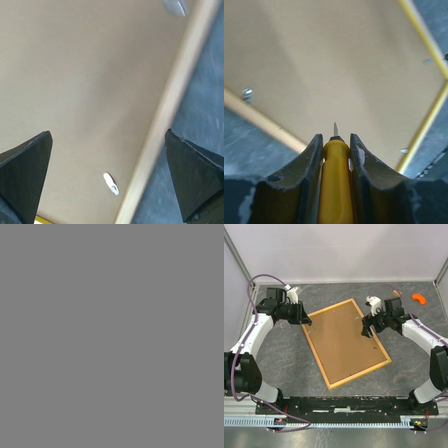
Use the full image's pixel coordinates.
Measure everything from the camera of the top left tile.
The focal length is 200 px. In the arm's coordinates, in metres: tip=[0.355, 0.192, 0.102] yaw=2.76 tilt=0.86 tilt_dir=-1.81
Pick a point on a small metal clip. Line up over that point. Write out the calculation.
Small metal clip: pixel (111, 183)
Spot straight below the gripper: (121, 124)
Gap right in the picture ≈ -0.013 m
Gap up in the picture ≈ -0.071 m
Picture right, in the arm's axes = (cos(yaw), sin(yaw)) = (cos(2.76), sin(2.76)) = (-0.928, 0.372)
Picture up, in the arm's axes = (-sin(yaw), cos(yaw)) = (-0.372, -0.928)
Move = gap right × picture right + gap up × picture up = -0.013 × (-0.928, 0.372) + (-0.071) × (-0.372, -0.928) = (0.038, 0.061) m
Goal = tip + move = (0.355, 0.192) + (0.038, 0.061) = (0.393, 0.253) m
Length of the move = √(0.038² + 0.061²) = 0.072 m
Lined up before the move (within 0.02 m)? 0.072 ≥ 0.02, so no
